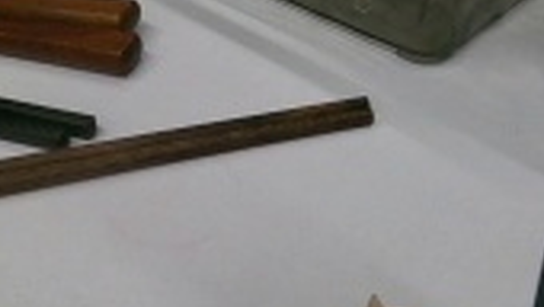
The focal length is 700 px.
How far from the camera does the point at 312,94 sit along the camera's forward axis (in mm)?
234

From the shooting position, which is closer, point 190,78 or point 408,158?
point 408,158

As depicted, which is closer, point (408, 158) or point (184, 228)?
point (184, 228)

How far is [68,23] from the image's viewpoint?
24.9cm

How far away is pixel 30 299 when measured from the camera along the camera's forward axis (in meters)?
0.172

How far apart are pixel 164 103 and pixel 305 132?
0.158 feet

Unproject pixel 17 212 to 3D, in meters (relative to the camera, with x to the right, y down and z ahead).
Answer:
(-0.074, 0.017, 0.194)

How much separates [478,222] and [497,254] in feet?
0.036

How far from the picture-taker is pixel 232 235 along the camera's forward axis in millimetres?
189

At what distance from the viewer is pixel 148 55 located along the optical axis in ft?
0.825

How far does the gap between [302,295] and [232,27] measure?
123 mm

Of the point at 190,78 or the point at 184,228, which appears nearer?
the point at 184,228

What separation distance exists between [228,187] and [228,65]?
2.33 inches

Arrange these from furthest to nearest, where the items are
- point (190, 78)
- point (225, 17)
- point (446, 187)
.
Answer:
point (225, 17)
point (190, 78)
point (446, 187)

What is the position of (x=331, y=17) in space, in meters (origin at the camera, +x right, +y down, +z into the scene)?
(0.020, -0.048, 0.263)

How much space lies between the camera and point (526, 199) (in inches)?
7.88

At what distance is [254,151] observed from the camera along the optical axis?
214mm

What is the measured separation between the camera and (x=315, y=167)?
0.208m

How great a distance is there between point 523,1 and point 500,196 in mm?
98

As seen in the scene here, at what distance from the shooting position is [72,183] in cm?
20.3

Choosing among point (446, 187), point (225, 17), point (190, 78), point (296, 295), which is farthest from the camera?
point (225, 17)

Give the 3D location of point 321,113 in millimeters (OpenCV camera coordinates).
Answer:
(14, -12, 222)
